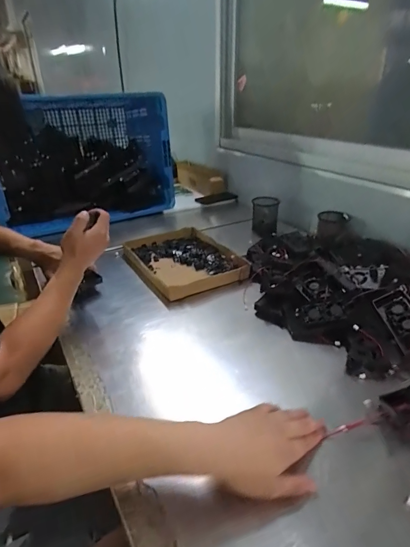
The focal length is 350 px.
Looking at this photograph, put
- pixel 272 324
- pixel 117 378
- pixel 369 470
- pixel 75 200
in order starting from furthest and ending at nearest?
1. pixel 75 200
2. pixel 272 324
3. pixel 117 378
4. pixel 369 470

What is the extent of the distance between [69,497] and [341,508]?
300mm

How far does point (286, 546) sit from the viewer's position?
361mm

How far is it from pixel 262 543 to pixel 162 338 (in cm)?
37.1

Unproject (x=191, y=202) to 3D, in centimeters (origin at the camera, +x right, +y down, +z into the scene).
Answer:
(-5.5, -28.2, 138.3)

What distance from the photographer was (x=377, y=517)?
38.3 cm

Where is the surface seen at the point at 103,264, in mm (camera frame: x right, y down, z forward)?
(-272, -25, 934)

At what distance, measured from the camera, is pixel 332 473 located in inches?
16.80

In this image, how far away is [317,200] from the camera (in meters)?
1.02

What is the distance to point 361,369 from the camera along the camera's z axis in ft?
1.89

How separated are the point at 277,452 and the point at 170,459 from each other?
128 mm

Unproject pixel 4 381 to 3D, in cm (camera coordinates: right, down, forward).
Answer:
(-30.5, 16.5, 53.2)

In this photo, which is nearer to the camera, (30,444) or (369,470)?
(30,444)

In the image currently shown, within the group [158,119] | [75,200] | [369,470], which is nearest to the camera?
[369,470]

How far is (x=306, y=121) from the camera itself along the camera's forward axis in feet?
5.54

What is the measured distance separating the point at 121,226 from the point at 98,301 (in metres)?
0.49

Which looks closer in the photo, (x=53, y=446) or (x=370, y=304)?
(x=53, y=446)

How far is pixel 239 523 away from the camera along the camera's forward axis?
386 mm

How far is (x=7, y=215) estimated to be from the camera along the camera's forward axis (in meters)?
1.07

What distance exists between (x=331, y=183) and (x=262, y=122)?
76.0cm

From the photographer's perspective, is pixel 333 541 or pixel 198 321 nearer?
pixel 333 541

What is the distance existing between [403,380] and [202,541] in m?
0.38

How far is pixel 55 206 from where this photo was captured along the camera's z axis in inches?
50.01
